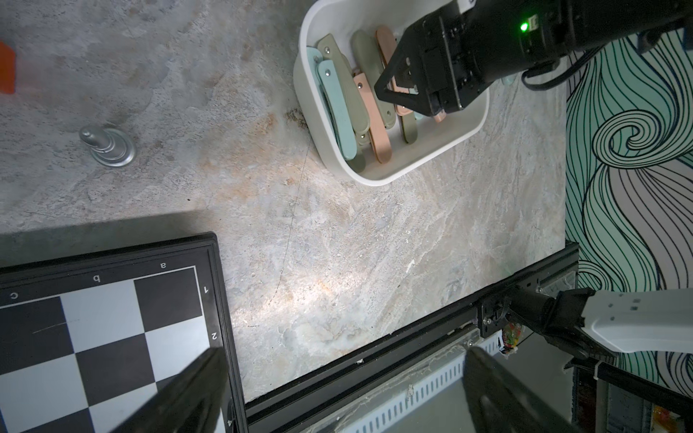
### Where along the depth axis is the fruit knives at (378,138), counting from the camera in centimeters? Tell me briefly.
Maybe 29.4 centimetres.

### I'd like the distance from the camera to the point at (488,391). Give it in centimeters. Answer in a sentence.
I'd say 7.7 centimetres.

### Quick one: depth of the point at (347,411) in centimeters? Answer in a sentence.
Its depth is about 32.0 centimetres.

### Range to the point at (187,382) in centimeters? Tell me briefly.
7.4 centimetres or so.

